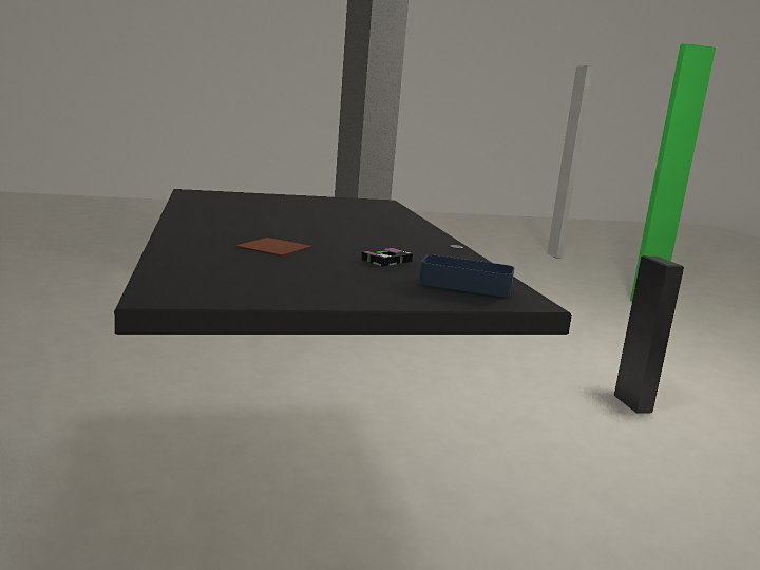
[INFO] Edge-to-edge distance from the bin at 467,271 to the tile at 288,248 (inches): 9
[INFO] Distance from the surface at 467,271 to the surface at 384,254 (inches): 7
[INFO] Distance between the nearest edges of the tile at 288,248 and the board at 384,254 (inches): 4
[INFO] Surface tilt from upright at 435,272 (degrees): 0
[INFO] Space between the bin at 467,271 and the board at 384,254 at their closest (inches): 3
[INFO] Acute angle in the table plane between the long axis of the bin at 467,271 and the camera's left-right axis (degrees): 14
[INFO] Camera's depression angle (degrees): 16
